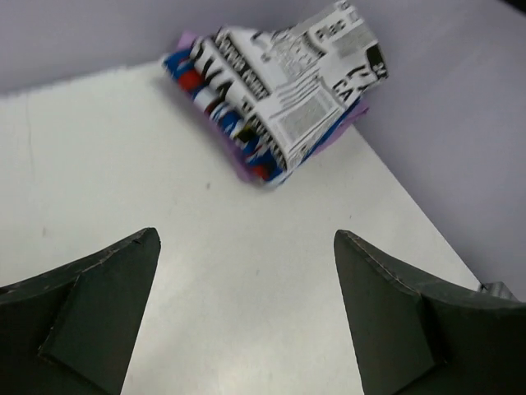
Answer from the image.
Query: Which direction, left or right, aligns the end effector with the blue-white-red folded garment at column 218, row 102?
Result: Left.
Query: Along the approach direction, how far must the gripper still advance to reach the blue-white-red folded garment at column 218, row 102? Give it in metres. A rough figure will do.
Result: 0.32 metres or so.
